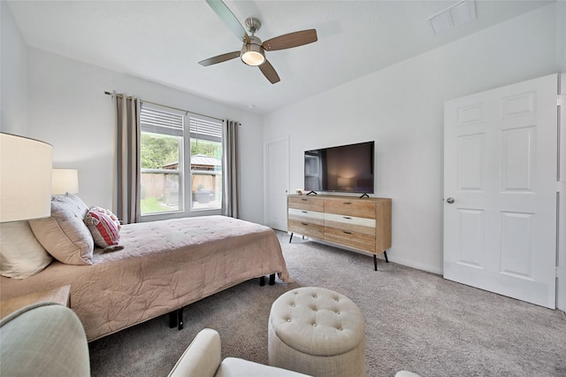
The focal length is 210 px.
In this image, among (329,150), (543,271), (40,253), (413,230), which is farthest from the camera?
(329,150)

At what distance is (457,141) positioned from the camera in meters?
2.30

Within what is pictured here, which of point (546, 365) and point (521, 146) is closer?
point (546, 365)

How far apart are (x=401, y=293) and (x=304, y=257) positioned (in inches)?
51.6

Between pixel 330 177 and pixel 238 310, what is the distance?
2.31m

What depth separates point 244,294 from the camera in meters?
2.08

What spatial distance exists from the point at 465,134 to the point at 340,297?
2263 millimetres

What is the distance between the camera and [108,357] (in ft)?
4.43

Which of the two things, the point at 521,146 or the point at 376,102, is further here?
the point at 376,102

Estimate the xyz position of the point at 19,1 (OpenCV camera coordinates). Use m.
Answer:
(-2.41, -1.71, 1.89)

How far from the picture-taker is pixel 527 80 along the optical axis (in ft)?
6.59

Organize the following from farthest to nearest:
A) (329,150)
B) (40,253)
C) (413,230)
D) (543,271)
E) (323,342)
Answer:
(329,150) → (413,230) → (543,271) → (40,253) → (323,342)

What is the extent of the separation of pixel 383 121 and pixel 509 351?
103 inches

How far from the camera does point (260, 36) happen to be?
2.32 meters

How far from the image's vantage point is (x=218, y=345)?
0.82 metres

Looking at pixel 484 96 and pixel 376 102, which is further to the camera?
pixel 376 102

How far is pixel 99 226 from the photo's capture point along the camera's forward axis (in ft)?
5.39

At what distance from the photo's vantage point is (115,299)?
1345mm

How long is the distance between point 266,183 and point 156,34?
3.28 meters

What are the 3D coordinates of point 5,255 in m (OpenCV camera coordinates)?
(-1.43, 0.34, 1.07)

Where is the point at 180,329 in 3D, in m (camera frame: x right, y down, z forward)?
(-0.79, 1.09, 1.60)

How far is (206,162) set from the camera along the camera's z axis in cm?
416

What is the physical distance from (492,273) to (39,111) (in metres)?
5.52
